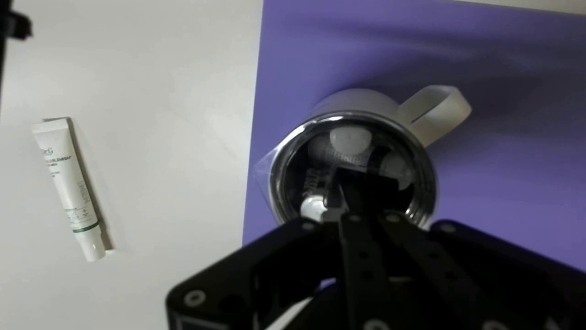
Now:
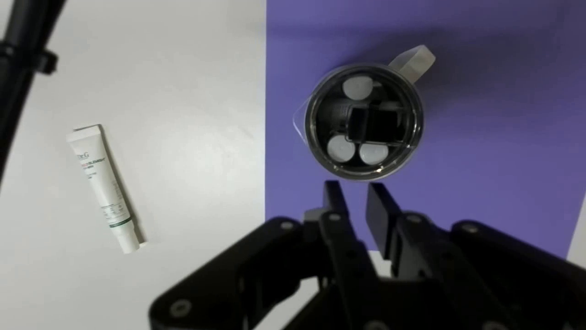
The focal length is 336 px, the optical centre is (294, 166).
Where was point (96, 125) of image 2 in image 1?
[65, 118]
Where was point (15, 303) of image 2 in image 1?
out of view
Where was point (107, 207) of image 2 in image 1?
[71, 210]
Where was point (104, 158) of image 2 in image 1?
[71, 157]
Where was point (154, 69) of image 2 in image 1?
[129, 64]
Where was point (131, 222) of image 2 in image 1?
[97, 228]
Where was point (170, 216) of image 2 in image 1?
[140, 227]
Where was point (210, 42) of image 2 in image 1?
[194, 39]
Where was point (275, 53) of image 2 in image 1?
[269, 62]
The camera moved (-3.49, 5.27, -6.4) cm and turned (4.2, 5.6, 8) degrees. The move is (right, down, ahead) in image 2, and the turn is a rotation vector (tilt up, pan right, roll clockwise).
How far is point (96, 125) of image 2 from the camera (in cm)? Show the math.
Same point in image 1: (65, 118)
Lens distortion: small
With the camera's turn undone = (65, 118) rotated by (-4.2, -5.6, -8) degrees = (11, 177)
Disparity in x = 11 - 96 = -85 px
Pixels from centre = 11 - 294 = -283 px
Depth = (focal length × move right - pixels from centre × move ahead) / disparity = (336 × (-3.49) - (-283) × (-6.4)) / (-85) = (-1172.64 - 1811.2) / (-85) = -2983.84 / (-85) = 35.1 cm
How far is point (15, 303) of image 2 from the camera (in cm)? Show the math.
Same point in image 1: out of view, so can't triangulate
Depth by eye ≈ 42.7 cm
